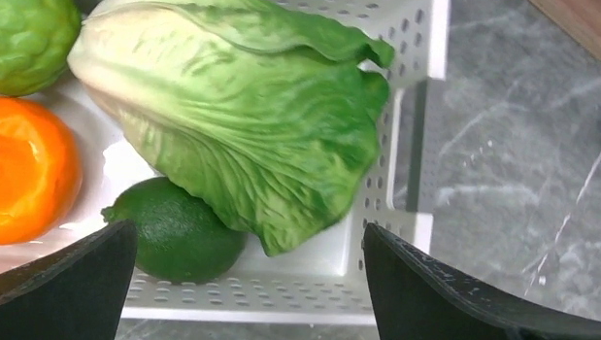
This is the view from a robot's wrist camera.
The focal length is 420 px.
Input: how far away is the surface at [518, 63] from the surface at [491, 311]
Output: Roughly 35.3 centimeters.
Input: What's the camera's distance to the surface at [235, 201]?
Output: It's 21.0 centimeters away.
Input: What distance is the surface at [491, 311] from the camera at?
Output: I'd estimate 7.5 centimeters.
Input: Work out how far the surface at [12, 162] is from the camera's viewpoint.
Output: 21.3 centimeters, roughly.
